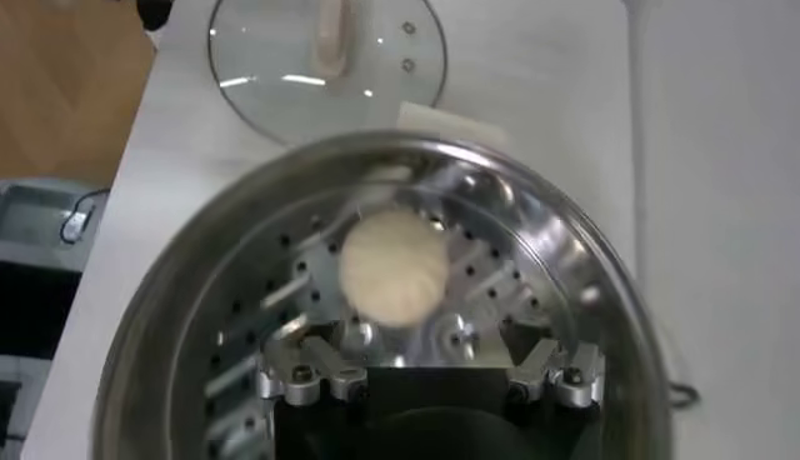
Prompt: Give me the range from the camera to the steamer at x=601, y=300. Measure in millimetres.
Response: Approx. 250 mm.

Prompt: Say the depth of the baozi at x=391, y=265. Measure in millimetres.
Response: Approx. 253 mm.

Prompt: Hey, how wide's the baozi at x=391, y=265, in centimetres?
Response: Approx. 7.4 cm.

